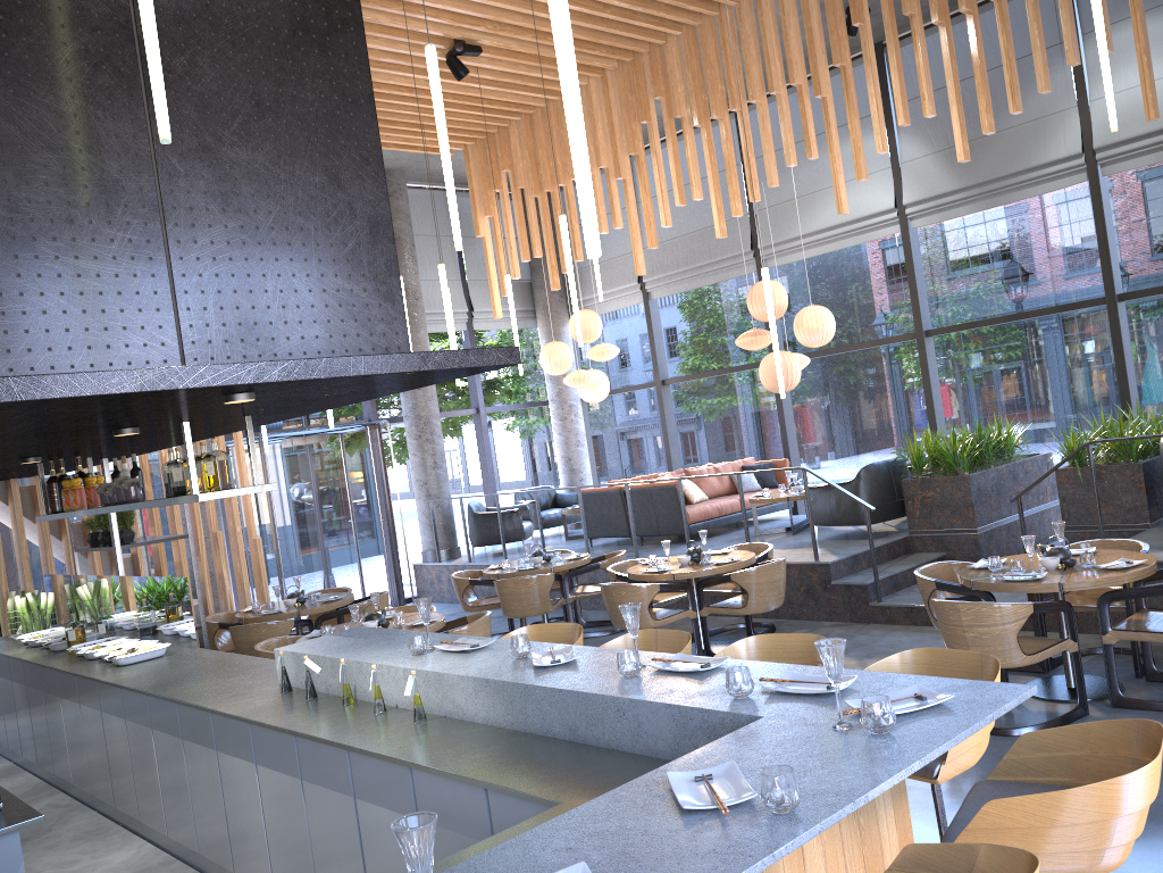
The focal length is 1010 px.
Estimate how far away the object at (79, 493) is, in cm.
669.3
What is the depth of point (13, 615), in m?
8.775
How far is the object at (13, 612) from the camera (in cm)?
892.9
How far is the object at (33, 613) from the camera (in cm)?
851.1
